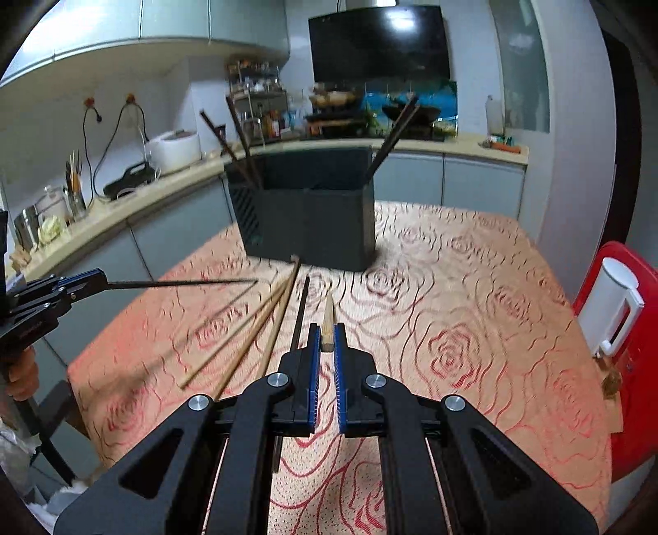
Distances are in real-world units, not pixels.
The distance from the spot at pixel <464, 293> to the spot at pixel <229, 341> is 29 centimetres.
In this image, the depth of the spot at pixel <230, 150> is roughly 29 centimetres.
In this photo, of the spot at pixel <151, 245> and the spot at pixel <458, 224>, the one closer to the camera is the spot at pixel <458, 224>.
In camera coordinates, the spot at pixel <229, 341> has a depth of 26 centimetres.
Along the camera's viewing axis, the spot at pixel <464, 293> is 28 centimetres out.
